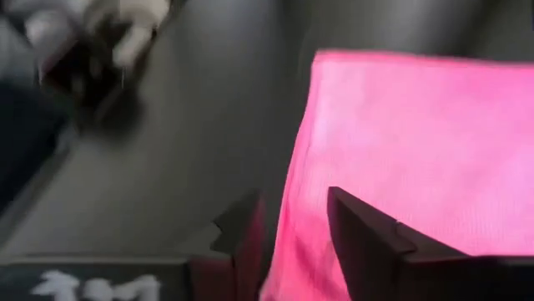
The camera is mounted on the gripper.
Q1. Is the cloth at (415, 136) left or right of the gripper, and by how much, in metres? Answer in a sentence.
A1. For the fingers to line up with the cloth at (415, 136), the hand should shift 0.070 m to the right.

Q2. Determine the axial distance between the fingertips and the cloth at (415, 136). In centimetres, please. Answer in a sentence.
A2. The forward offset of the cloth at (415, 136) from the gripper's fingertips along the gripper's axis is 4.7 cm.

